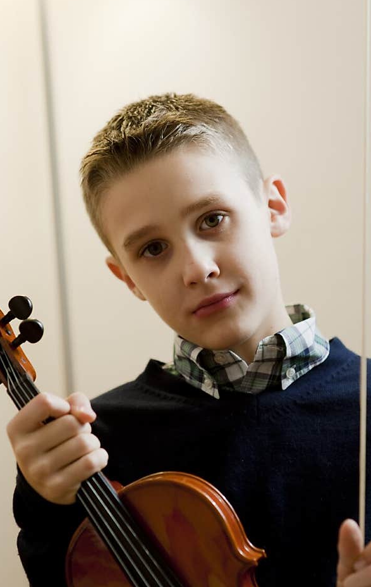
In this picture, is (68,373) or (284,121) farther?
(68,373)

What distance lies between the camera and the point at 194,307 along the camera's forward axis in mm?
955

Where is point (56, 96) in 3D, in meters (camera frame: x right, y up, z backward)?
(-0.27, 0.41, -2.00)

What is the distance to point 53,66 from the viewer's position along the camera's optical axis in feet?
6.54

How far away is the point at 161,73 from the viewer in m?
1.82

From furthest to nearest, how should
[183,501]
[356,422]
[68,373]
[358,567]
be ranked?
[68,373] → [356,422] → [183,501] → [358,567]

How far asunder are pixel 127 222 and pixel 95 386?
3.30ft

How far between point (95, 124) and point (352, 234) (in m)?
0.63

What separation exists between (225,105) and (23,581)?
1.06m

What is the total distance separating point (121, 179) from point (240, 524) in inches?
15.5

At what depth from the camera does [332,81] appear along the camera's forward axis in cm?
157

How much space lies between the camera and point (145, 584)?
0.81 m

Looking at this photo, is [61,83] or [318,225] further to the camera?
[61,83]

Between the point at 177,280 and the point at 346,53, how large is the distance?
76 centimetres

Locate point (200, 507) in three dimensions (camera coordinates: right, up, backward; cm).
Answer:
(1, -18, -80)

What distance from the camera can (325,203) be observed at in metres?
1.59

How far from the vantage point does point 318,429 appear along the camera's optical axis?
38.6 inches

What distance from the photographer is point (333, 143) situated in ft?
5.16

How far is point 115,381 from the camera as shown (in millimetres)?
1921

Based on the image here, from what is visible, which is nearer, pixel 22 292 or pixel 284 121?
pixel 284 121

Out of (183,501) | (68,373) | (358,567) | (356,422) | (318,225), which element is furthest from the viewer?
(68,373)

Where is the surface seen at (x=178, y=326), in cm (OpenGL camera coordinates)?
(-1, -3, -98)

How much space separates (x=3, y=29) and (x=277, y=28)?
681 millimetres
